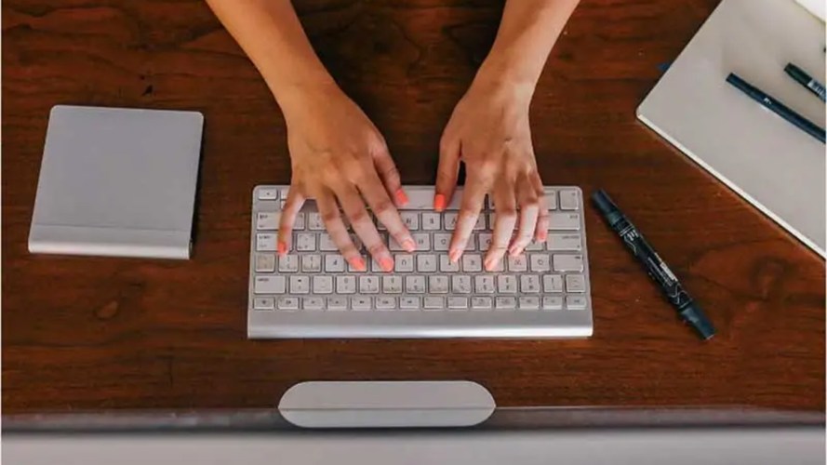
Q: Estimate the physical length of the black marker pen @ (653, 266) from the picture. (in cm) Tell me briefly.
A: The object referred to as the black marker pen @ (653, 266) is roughly 15.3 cm long.
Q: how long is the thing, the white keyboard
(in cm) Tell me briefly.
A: In the real world, the longest dimension of the white keyboard is about 27.7 cm.
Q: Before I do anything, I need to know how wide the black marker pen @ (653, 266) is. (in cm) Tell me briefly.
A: A gripper closing on the black marker pen @ (653, 266) needs an opening of about 1.6 cm.
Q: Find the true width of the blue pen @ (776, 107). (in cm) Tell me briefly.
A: The true width of the blue pen @ (776, 107) is 1.0 cm.
